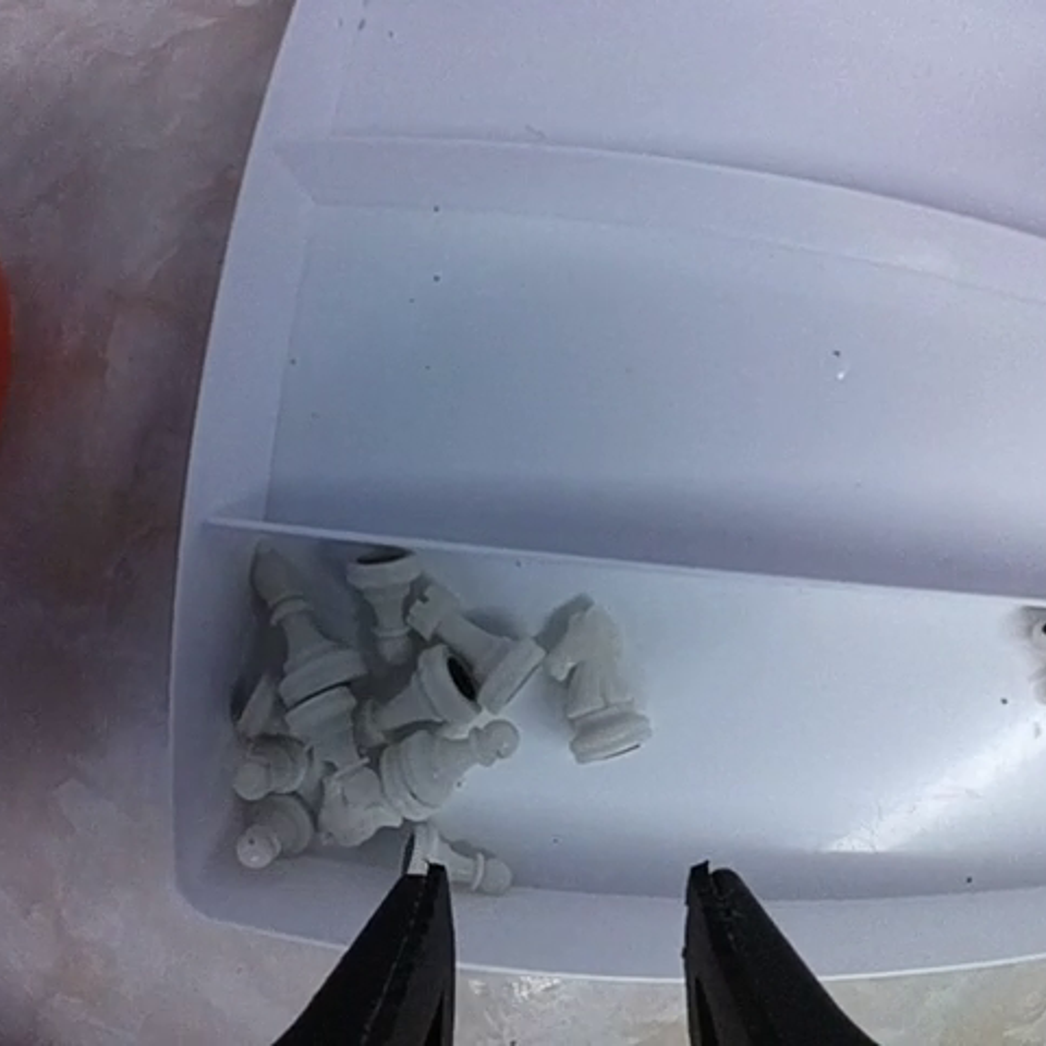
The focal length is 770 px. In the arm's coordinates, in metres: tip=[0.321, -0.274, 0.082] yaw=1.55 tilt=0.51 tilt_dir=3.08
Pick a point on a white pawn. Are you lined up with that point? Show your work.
White pawn: pixel (504, 663)
Spot straight below the gripper: (559, 768)
Error right in the image ≈ -0.011 m
Error up in the image ≈ 0.026 m
Image right, in the arm's axes = (cos(yaw), sin(yaw)) = (cos(1.55), sin(1.55)) = (0.021, 1.000)
Image up, in the arm's axes = (-sin(yaw), cos(yaw)) = (-1.000, 0.021)
Move = error right * image right + error up * image up = -0.011 * (0.021, 1.000) + 0.026 * (-1.000, 0.021) = (-0.026, -0.010) m
Goal = tip + move = (0.321, -0.274) + (-0.026, -0.010) = (0.295, -0.284) m
Length of the move = sqrt((-0.026)^2 + (-0.010)^2) = 0.028 m
Lined up (within 0.02 m)? 0.028 >= 0.02, so no
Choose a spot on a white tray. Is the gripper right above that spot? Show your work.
White tray: pixel (820, 426)
Spot straight below the gripper: (559, 768)
Error right in the image ≈ 0.062 m
Error up in the image ≈ 0.076 m
Image right, in the arm's axes = (cos(yaw), sin(yaw)) = (cos(1.55), sin(1.55)) = (0.021, 1.000)
Image up, in the arm's axes = (-sin(yaw), cos(yaw)) = (-1.000, 0.021)
Move = error right * image right + error up * image up = 0.062 * (0.021, 1.000) + 0.076 * (-1.000, 0.021) = (-0.075, 0.064) m
Goal = tip + move = (0.321, -0.274) + (-0.075, 0.064) = (0.246, -0.210) m
Length of the move = sqrt((-0.075)^2 + 0.064^2) = 0.099 m
Lined up (within 0.02 m)? 0.099 >= 0.02, so no
